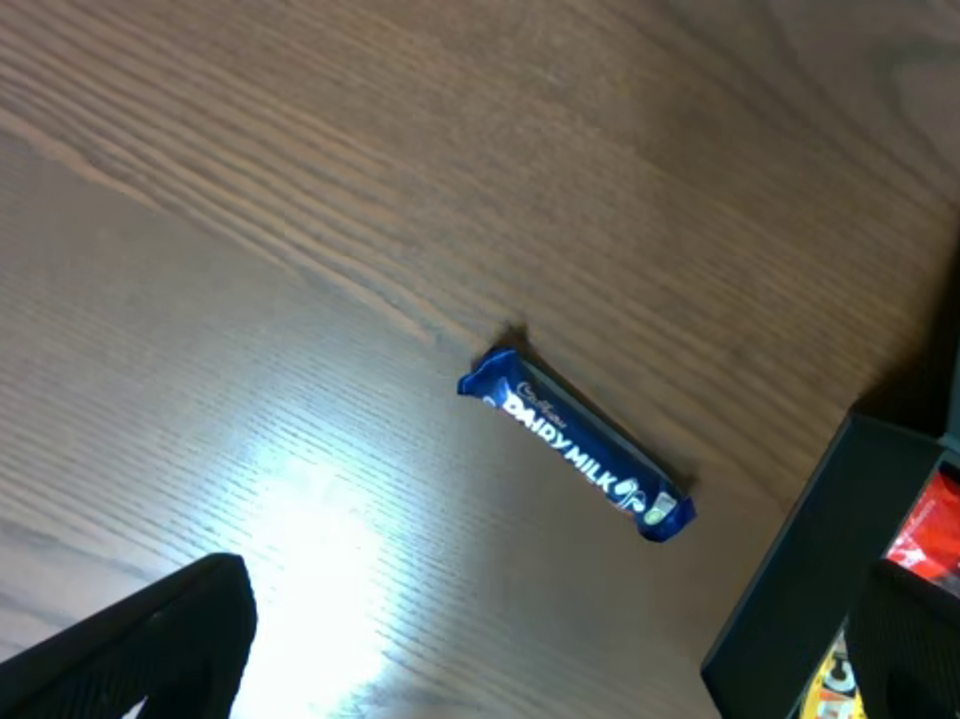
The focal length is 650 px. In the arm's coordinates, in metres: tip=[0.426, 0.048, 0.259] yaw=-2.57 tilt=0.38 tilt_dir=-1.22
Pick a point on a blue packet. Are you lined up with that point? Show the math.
Blue packet: pixel (508, 379)
Where the gripper would land: (501, 387)
Gap right in the image ~ 0.004 m
Gap up in the image ~ 0.004 m
Image right, in the arm's axes = (cos(yaw), sin(yaw)) = (cos(-2.57), sin(-2.57)) = (-0.841, -0.541)
Image up, in the arm's axes = (-sin(yaw), cos(yaw)) = (0.541, -0.841)
Move = gap right * image right + gap up * image up = 0.004 * (-0.841, -0.541) + 0.004 * (0.541, -0.841) = (-0.001, -0.006) m
Target = tip + move = (0.426, 0.048) + (-0.001, -0.006) = (0.425, 0.042) m
Length of the move = sqrt((-0.001)**2 + (-0.006)**2) = 0.006 m
Lined up (within 0.02 m)? 0.006 < 0.02, so yes
